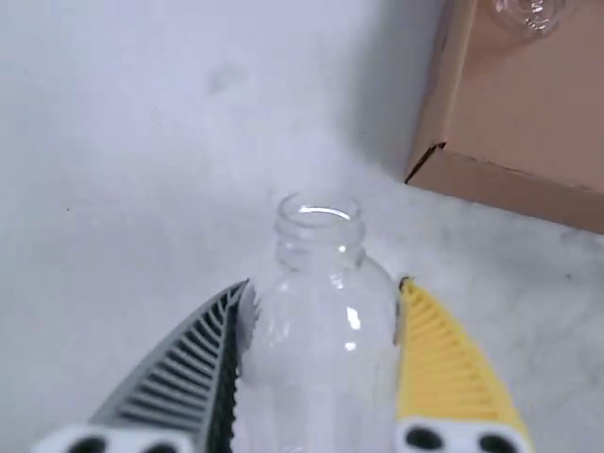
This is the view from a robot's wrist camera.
Input: Where along the depth axis is the spot at pixel 102,63, counting from the camera?
Output: Roughly 22.1 cm.
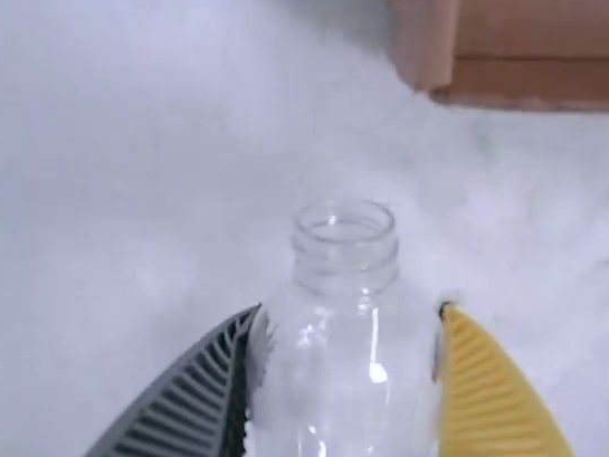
Input: Where along the depth axis is the spot at pixel 129,397, counting from the camera?
Output: Roughly 17.8 cm.
